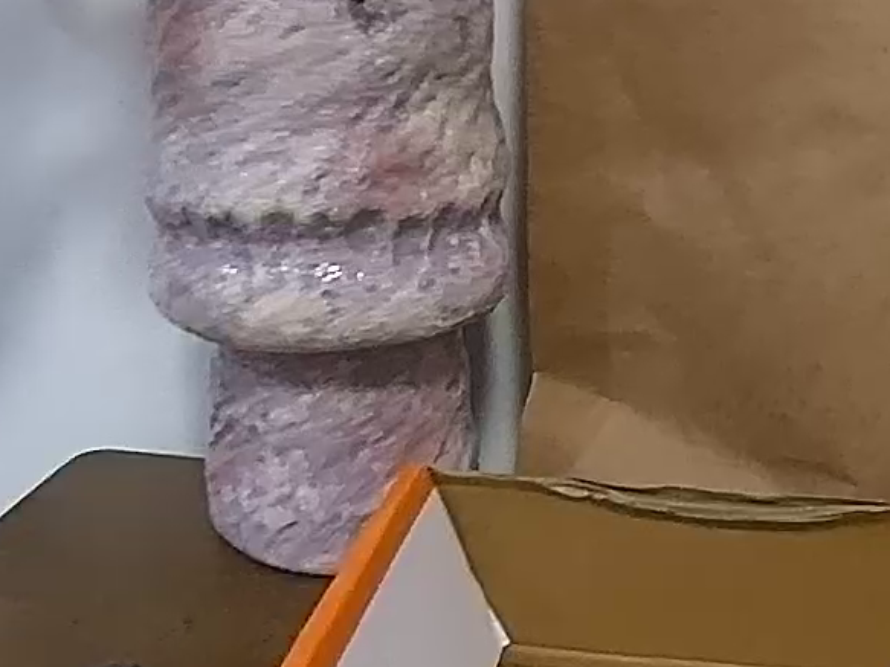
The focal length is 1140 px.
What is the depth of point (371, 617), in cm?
27.9
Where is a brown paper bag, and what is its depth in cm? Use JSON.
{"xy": [800, 78], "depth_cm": 37.1}
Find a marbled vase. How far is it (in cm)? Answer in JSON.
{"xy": [324, 133], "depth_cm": 34.4}
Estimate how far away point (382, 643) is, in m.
0.28
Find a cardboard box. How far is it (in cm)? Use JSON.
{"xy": [706, 643], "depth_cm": 35.3}
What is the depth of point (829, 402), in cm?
39.2
